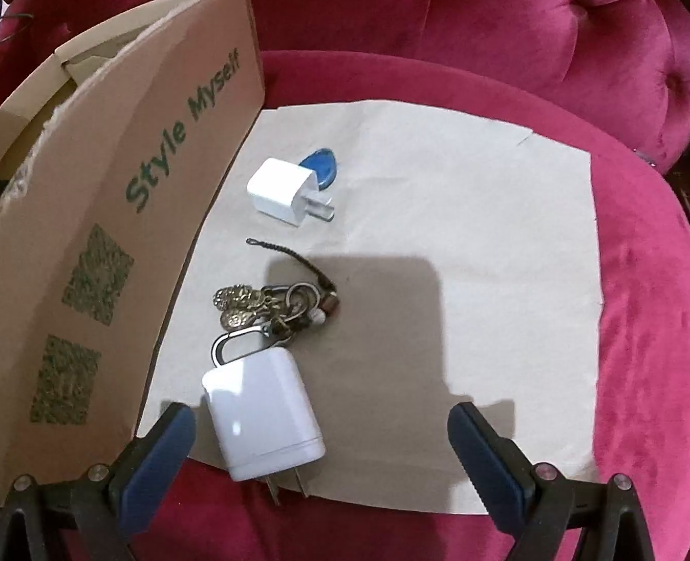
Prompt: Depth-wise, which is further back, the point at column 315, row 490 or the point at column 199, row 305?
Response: The point at column 199, row 305.

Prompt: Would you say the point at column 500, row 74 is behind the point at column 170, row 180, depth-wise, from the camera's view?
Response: Yes.

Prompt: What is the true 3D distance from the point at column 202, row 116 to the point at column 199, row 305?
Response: Approx. 10.7 cm.

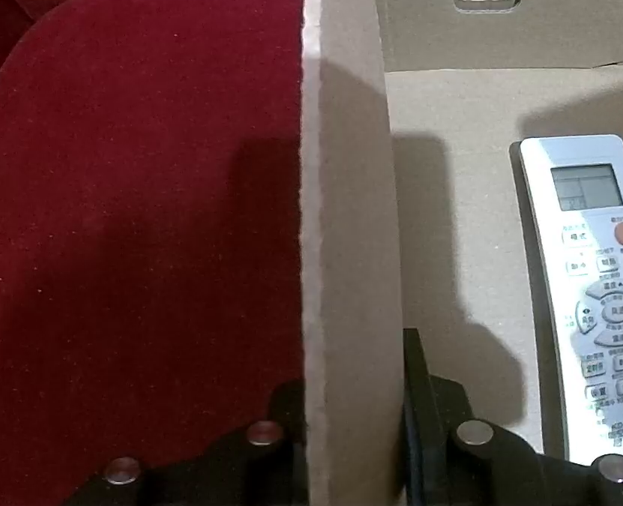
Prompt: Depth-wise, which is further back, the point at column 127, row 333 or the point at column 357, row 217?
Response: The point at column 127, row 333.

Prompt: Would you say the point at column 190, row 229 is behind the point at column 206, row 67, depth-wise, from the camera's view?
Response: No.

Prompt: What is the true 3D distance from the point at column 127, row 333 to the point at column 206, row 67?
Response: Approx. 13.9 cm.

